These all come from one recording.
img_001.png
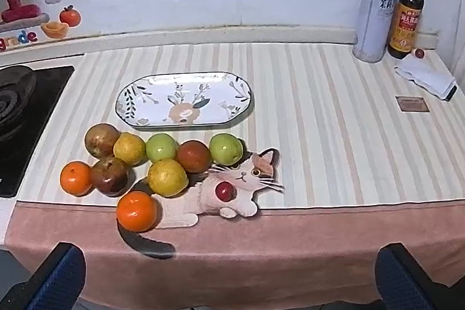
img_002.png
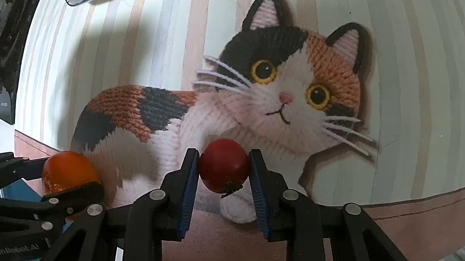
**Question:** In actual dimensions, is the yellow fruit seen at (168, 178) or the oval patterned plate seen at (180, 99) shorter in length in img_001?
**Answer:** yellow fruit

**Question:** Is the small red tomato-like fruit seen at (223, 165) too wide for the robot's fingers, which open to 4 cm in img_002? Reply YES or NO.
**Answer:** NO

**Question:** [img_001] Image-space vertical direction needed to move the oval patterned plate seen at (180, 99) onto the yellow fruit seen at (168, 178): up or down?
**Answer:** down

